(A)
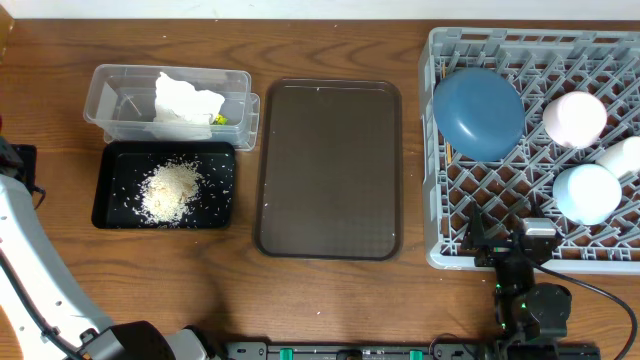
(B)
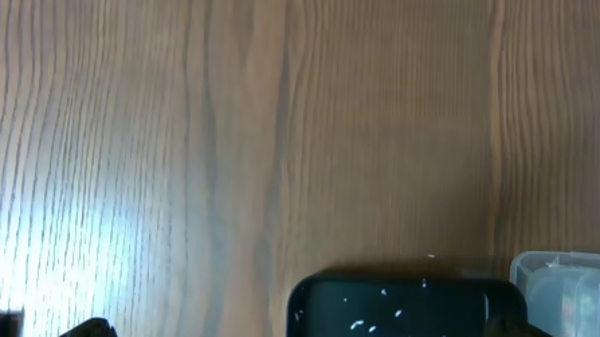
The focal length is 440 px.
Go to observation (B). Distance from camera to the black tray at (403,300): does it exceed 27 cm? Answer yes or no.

yes

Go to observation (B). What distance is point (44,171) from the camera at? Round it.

35 cm

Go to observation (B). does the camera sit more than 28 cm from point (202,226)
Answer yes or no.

yes

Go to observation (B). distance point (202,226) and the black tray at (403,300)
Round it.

18 cm

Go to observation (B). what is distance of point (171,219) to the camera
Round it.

35 cm

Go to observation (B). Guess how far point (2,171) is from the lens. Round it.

34 cm

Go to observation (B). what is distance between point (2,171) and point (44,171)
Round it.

3 cm

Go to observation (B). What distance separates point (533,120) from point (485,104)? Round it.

5 cm

